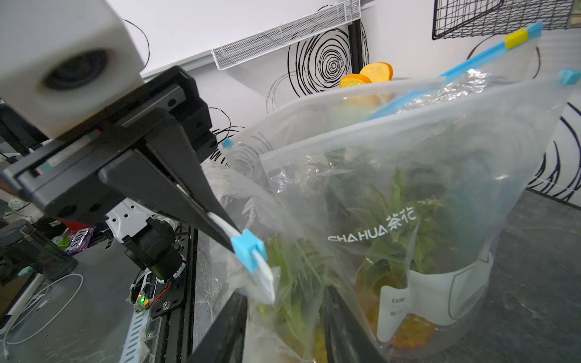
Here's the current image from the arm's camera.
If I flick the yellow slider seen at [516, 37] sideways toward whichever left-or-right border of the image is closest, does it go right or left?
right
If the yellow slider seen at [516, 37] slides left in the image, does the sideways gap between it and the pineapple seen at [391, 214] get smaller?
yes
